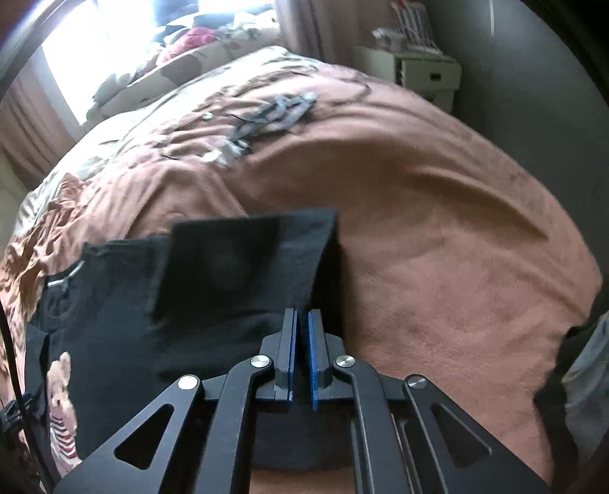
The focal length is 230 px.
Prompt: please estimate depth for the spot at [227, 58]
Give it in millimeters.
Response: Its depth is about 789 millimeters.

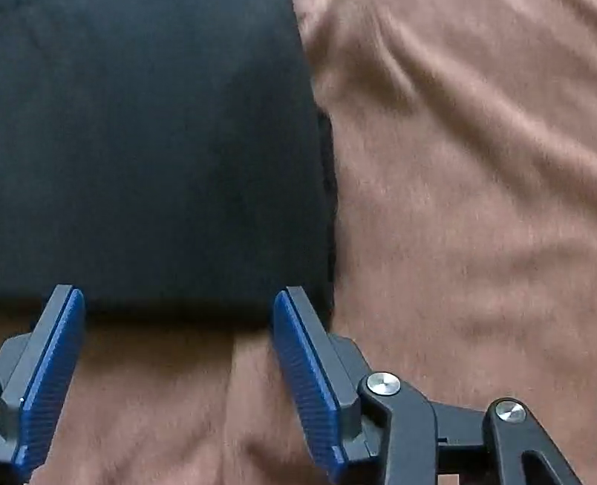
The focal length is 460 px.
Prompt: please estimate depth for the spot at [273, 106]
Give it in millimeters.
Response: Its depth is about 147 millimeters.

